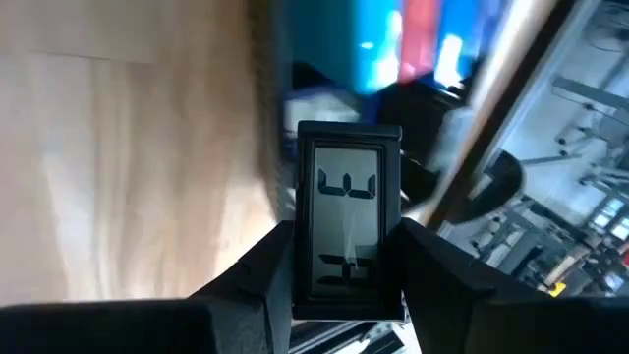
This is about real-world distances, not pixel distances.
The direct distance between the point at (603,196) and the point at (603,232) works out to 0.35 metres.
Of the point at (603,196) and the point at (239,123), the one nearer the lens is the point at (239,123).
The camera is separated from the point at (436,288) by 0.07 metres.
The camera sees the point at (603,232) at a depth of 2.72 metres.
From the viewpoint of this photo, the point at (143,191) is 0.15 metres away.
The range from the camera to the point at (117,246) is 0.16 metres.
